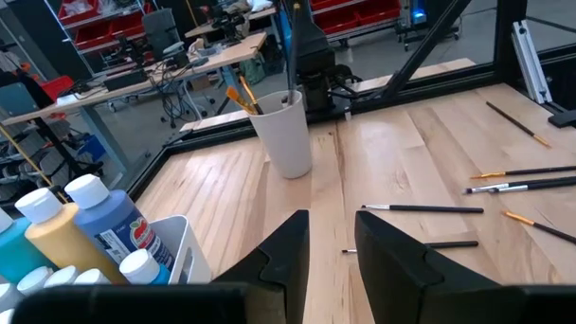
With y measured upward from the image's bottom edge, is the y of the white cap at pixel <87, 189> greater than the y of the white cup at pixel <280, 126>? -> no
Which of the image's two halves, left or right, should you print if you want the white cap at pixel <87, 189> out of the print? -> right
If the hand sits mid-frame, which side of it, right or left, has less room to spare because of the white cap at pixel <87, 189>? -> left
Would a stick that only spans the distance from the camera to the white cup at pixel <280, 126> be long enough to touch the white cap at pixel <87, 189> from the camera? -> yes
